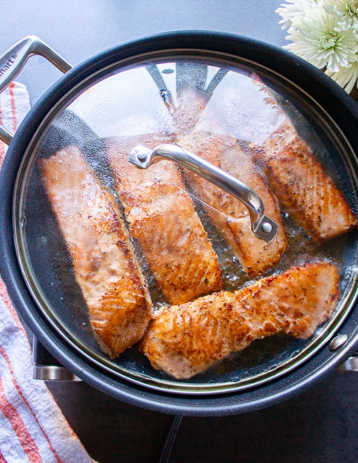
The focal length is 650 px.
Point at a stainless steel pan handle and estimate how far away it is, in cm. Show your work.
Position in the image: (212, 177)
Endpoints: (139, 145), (278, 227)
Size in pixels = √((278 − 139)² + (227 − 145)²) = 161 px
Actual size ≈ 11.3 cm
Distance = focal length × actual size / size in pixels = 650 × 11.3 / 161 = 45.6 cm
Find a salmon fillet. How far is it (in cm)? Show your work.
Position in the image: (98, 250)
Endpoints: (62, 149), (131, 345)
Size in pixels = √((131 − 62)² + (345 − 149)²) = 208 px
Actual size ≈ 15.8 cm
Distance = focal length × actual size / size in pixels = 650 × 15.8 / 208 = 49.4 cm
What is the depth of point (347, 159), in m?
0.53
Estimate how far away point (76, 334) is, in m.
0.50
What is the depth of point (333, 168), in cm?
52.5
